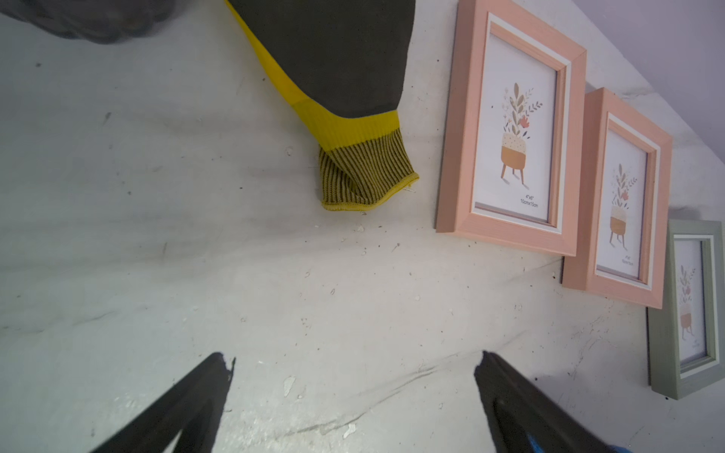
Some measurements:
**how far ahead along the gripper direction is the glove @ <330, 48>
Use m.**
0.121

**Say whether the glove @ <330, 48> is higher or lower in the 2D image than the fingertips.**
higher

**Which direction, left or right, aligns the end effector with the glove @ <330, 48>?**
left

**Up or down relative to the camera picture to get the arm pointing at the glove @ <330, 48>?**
up

